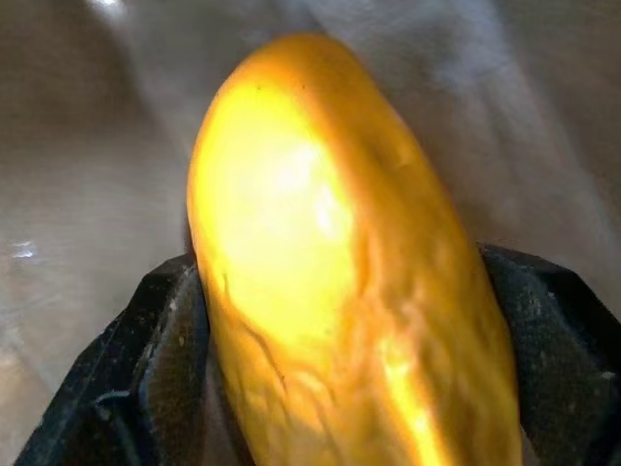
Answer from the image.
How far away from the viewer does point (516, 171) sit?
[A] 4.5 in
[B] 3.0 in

A

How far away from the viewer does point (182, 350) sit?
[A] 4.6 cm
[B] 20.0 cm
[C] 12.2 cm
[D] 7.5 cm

D

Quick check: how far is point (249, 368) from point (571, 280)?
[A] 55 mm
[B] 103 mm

A

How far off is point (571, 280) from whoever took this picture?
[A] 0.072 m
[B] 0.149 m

A

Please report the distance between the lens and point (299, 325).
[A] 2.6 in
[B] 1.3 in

A

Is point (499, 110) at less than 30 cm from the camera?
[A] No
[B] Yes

B

